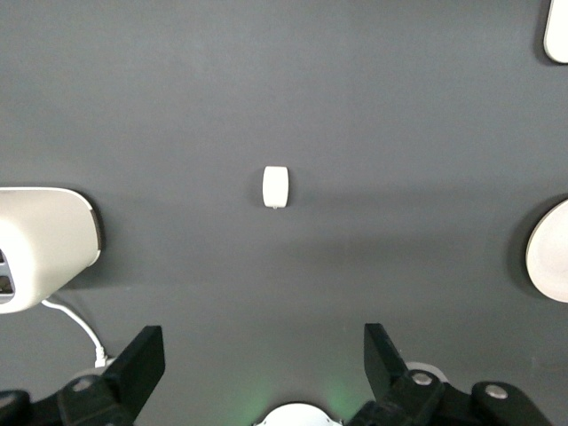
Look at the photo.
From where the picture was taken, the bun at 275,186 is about 0.51 meters away.
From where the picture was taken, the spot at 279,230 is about 0.56 meters away.
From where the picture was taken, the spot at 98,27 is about 0.47 meters away.
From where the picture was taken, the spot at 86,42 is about 0.48 meters away.
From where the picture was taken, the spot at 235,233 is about 0.57 meters away.
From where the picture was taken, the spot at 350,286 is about 0.60 meters away.
